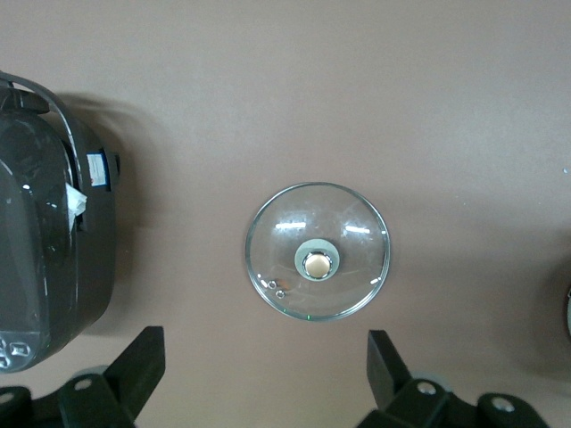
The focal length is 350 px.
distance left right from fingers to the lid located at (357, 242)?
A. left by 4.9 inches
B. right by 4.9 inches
B. right by 4.9 inches
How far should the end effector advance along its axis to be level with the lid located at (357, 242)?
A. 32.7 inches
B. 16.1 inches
B. 16.1 inches
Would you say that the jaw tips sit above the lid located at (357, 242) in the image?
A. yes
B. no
B. no
